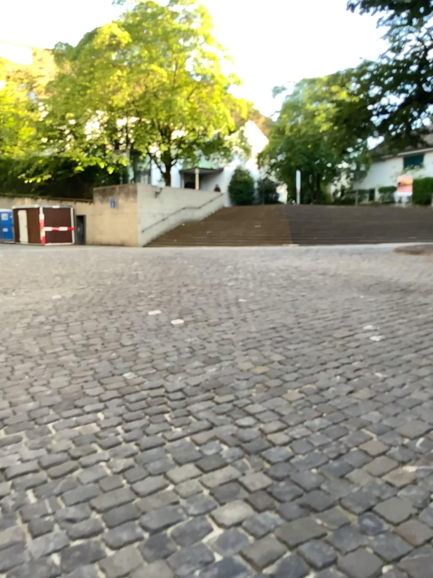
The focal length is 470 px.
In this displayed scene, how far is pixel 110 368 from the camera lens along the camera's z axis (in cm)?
383

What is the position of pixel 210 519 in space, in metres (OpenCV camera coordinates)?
(-0.02, 1.00, 2.00)

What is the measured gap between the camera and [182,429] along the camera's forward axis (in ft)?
9.21

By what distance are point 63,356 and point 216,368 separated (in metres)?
1.36

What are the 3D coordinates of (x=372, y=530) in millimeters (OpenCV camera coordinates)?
(632, 1000, 1912)

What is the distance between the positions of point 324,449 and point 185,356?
1.77m

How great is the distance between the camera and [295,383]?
3.45 metres

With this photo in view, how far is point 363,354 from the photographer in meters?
4.00

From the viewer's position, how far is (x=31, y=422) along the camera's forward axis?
9.55 ft

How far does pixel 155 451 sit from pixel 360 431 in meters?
1.18

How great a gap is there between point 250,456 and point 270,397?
775 mm

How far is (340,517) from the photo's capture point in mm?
2002

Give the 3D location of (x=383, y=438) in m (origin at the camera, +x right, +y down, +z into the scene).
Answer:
(0.94, 0.87, 2.64)

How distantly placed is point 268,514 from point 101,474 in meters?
0.84

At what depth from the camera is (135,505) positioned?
6.83ft

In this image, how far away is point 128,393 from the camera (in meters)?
3.35

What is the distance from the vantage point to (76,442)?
265 cm
